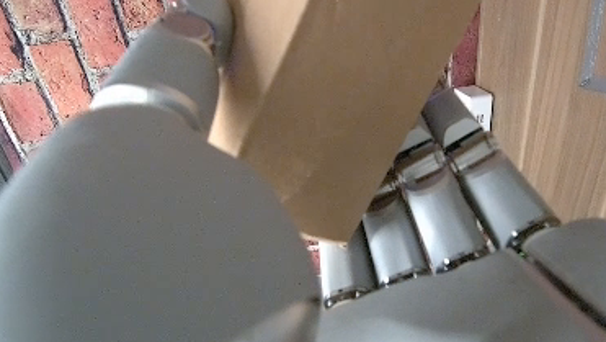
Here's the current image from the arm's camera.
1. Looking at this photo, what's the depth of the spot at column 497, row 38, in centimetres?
59.5 cm
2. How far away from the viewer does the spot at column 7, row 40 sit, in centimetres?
59.7 cm
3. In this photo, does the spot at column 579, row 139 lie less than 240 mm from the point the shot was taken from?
no
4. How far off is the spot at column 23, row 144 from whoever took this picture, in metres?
0.647 m
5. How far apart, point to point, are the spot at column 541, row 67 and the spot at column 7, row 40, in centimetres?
77.7 cm
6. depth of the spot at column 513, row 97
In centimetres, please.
57.0 cm
